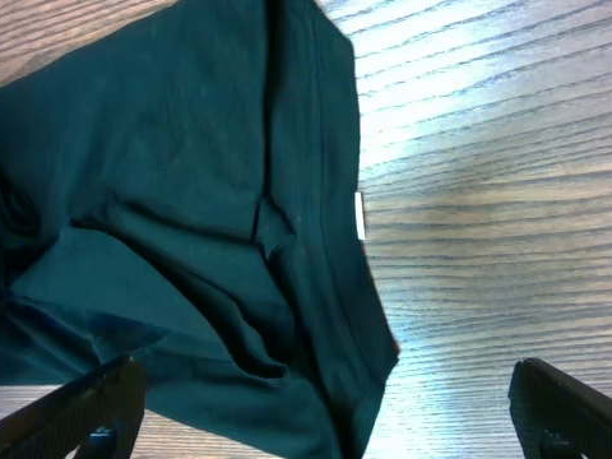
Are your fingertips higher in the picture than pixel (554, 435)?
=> Yes.
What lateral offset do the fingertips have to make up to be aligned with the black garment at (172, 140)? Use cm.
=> Best guess: 8.9 cm to the left.
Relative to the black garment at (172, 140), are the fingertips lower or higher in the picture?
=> In the picture, the fingertips appear lower than the black garment at (172, 140).
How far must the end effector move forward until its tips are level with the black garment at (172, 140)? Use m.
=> About 0.163 m along the axis.
